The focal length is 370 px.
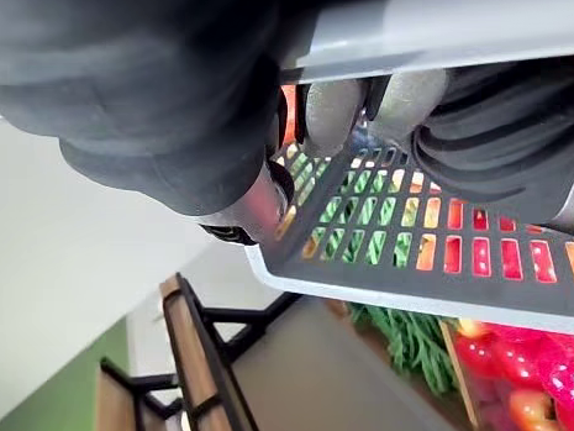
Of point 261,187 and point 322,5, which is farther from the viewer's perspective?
point 261,187

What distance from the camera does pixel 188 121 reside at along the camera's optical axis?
62 millimetres

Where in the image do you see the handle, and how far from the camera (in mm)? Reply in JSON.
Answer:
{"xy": [511, 5], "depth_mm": 60}

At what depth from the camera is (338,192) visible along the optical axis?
1.266 ft

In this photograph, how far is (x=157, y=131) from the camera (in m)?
0.061

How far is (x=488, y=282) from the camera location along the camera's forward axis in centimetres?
26.9

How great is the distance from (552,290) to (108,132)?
273mm

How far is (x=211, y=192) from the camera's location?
83 mm

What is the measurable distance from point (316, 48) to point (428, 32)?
0.019 meters

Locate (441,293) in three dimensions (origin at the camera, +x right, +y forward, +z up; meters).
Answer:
(0.107, 0.275, -0.054)

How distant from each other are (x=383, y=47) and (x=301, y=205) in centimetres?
30.4

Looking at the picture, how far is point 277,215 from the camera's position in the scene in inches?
4.36

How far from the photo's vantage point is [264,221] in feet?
0.352

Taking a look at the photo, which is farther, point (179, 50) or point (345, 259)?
point (345, 259)

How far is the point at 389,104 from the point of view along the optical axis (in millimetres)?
96

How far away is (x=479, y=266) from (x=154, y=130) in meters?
0.277

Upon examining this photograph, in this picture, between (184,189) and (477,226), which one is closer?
(184,189)

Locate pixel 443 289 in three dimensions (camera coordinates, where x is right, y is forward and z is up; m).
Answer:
(0.109, 0.277, -0.052)
